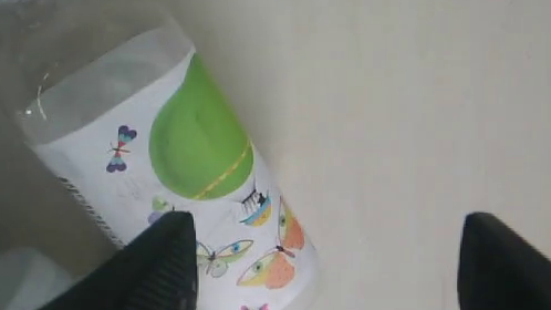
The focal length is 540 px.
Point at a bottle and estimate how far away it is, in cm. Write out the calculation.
Location: (111, 96)
Edges: (64, 184), (207, 75)
Apparent span = √((207 - 64)² + (184 - 75)²) = 180 px
True span ≈ 5.7 cm
Depth = focal length × true span / apparent span = 540 × 5.7 / 180 = 17.1 cm
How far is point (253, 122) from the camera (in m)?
0.283
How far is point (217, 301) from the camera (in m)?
0.207
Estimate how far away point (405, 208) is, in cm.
35.9
